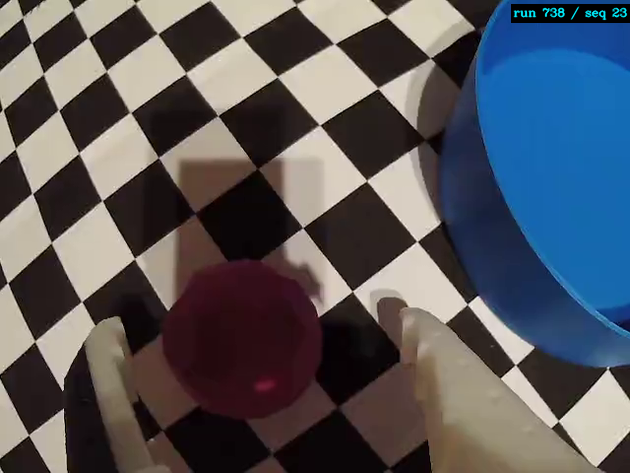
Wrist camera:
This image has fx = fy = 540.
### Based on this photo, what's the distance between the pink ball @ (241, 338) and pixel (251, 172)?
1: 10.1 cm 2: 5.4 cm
2: 5.4 cm

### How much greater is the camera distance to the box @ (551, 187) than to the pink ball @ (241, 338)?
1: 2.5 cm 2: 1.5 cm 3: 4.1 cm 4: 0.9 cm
3: 4.1 cm

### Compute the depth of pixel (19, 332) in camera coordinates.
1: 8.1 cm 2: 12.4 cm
2: 12.4 cm

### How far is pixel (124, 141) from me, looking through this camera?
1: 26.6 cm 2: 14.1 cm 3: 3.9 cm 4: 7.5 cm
2: 14.1 cm

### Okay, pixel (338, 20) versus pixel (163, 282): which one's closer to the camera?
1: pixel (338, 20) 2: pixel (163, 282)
2: pixel (163, 282)

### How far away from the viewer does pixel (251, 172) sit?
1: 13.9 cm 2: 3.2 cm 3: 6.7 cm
1: 13.9 cm

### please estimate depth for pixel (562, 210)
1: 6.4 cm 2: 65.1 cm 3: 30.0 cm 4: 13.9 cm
4: 13.9 cm

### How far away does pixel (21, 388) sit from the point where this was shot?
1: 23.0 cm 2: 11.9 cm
2: 11.9 cm

